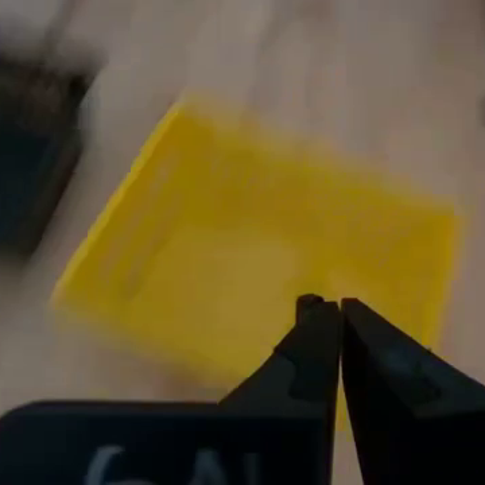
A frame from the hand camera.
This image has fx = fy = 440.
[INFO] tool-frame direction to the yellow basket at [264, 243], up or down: Down.
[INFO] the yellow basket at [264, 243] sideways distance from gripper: Left 0.04 metres.
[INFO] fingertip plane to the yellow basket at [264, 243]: 0.15 metres.
